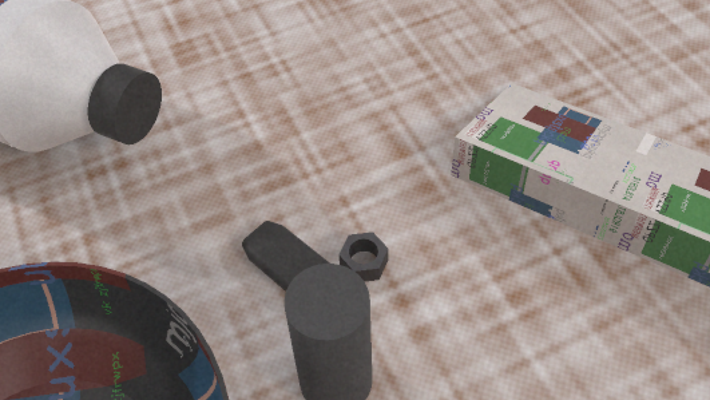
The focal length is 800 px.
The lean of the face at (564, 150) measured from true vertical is 68°.
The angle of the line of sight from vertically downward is 36°.
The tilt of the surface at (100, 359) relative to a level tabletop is 34°.
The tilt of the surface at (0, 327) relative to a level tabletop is 55°.
